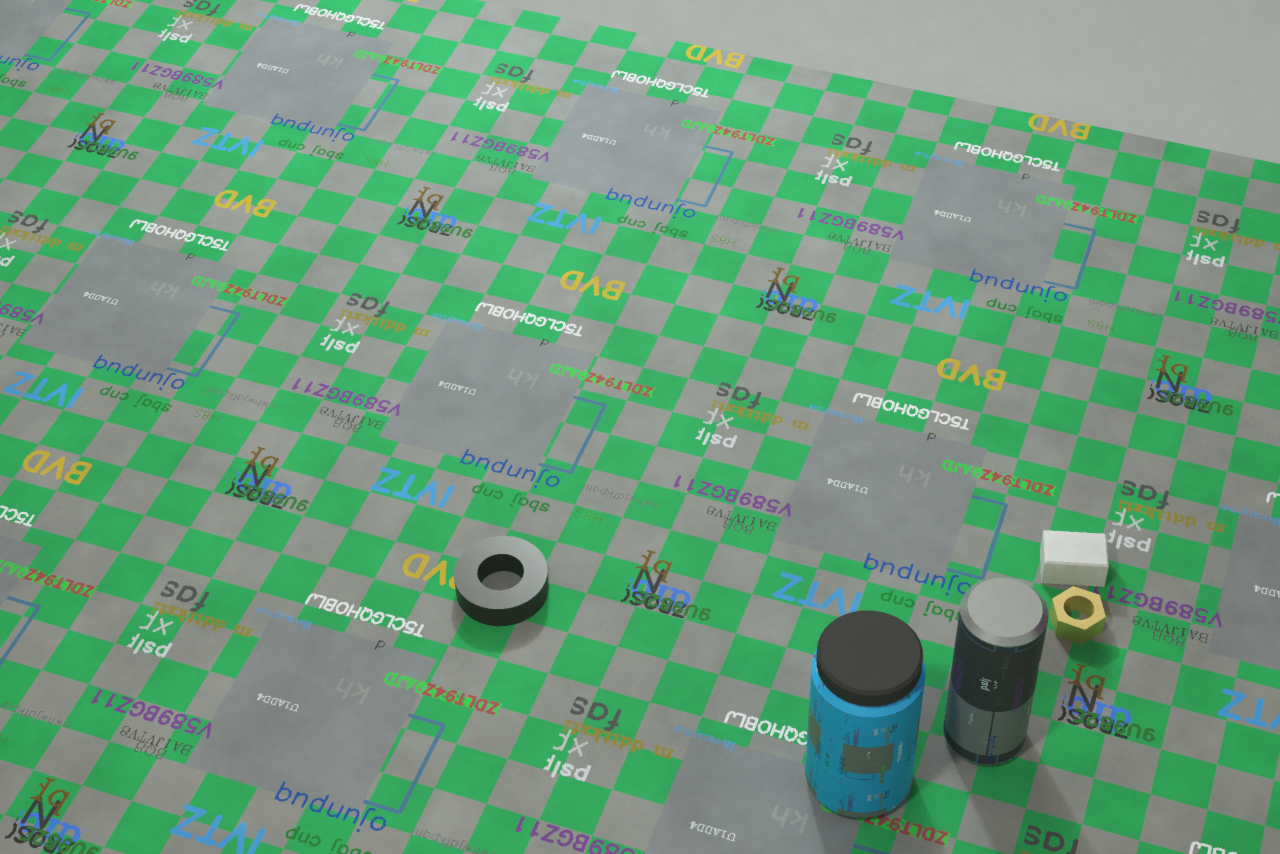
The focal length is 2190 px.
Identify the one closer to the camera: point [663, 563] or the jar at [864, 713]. jar at [864, 713]
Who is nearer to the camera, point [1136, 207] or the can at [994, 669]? can at [994, 669]
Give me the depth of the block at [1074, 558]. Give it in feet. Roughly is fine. 5
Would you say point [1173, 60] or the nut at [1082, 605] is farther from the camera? point [1173, 60]
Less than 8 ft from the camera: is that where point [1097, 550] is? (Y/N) Y.
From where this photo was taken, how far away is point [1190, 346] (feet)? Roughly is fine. 5
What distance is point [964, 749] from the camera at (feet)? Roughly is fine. 5
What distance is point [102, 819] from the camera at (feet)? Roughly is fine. 5
